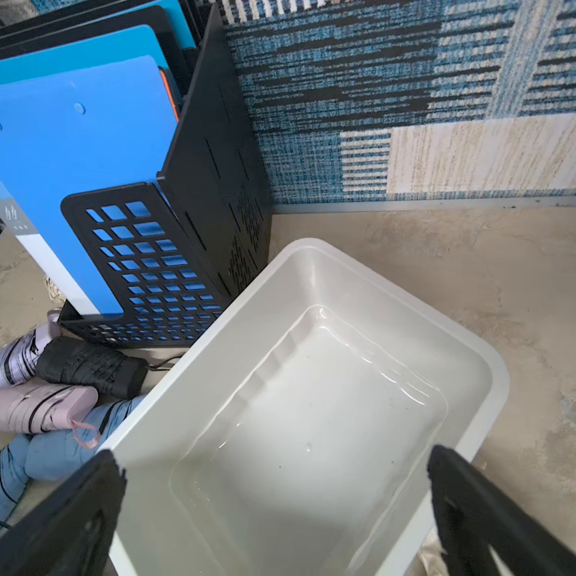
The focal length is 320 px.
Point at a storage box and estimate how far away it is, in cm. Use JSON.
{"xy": [248, 339], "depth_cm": 34.5}
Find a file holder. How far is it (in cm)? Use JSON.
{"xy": [147, 269], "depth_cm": 30.9}
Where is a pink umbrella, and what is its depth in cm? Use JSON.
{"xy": [37, 410], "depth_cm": 40.9}
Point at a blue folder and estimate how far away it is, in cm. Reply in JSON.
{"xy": [57, 163], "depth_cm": 29.8}
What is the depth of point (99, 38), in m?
0.267
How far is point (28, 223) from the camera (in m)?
0.351
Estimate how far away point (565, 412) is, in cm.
33.6
